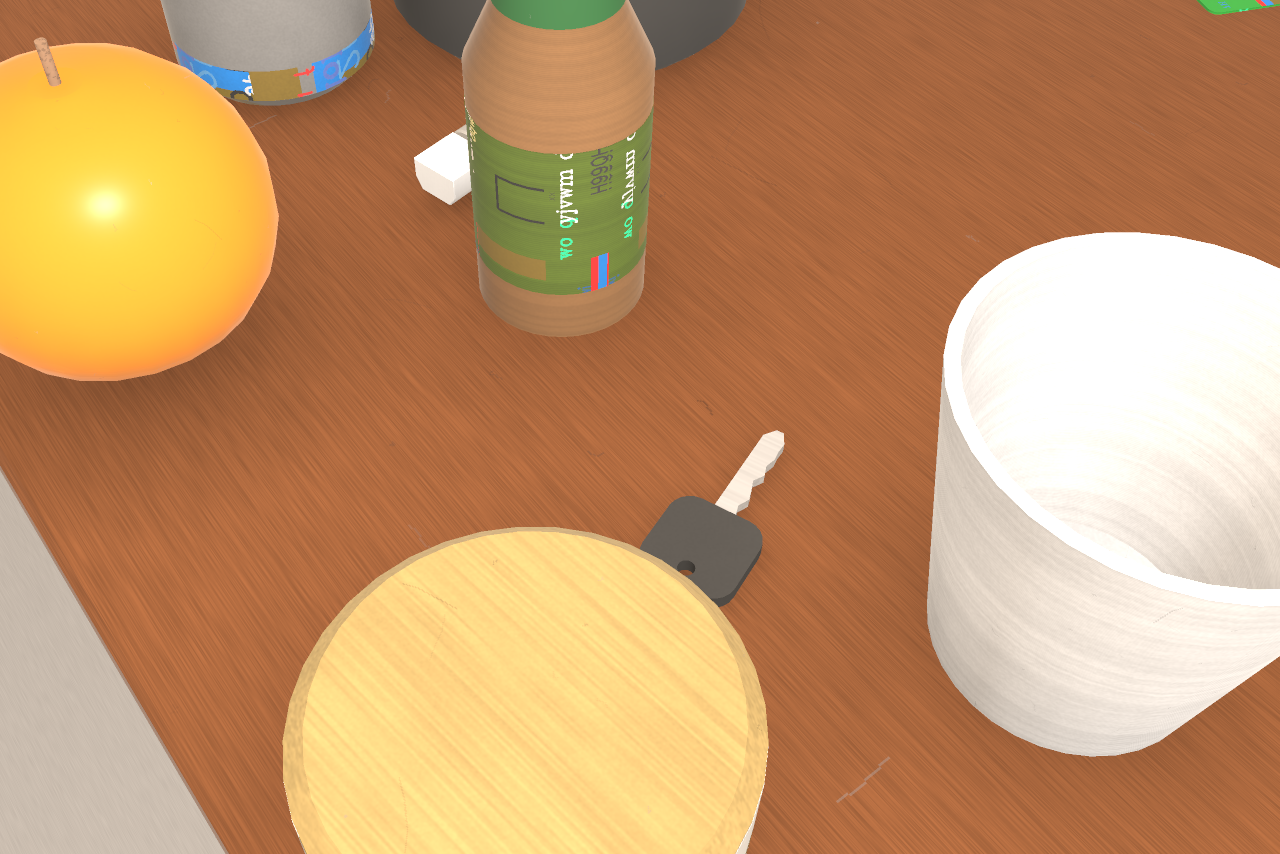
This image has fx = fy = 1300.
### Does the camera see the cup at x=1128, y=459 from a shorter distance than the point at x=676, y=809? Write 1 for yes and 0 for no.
0

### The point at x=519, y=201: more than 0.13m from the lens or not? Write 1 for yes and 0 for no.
1

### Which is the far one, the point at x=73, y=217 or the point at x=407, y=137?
The point at x=407, y=137

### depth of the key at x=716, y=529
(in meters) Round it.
0.29m

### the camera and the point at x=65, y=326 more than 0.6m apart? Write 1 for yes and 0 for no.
0

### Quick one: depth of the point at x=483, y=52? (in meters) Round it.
0.28m

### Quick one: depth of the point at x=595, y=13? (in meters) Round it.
0.27m

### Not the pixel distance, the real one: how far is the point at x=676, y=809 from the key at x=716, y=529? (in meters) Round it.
0.09m

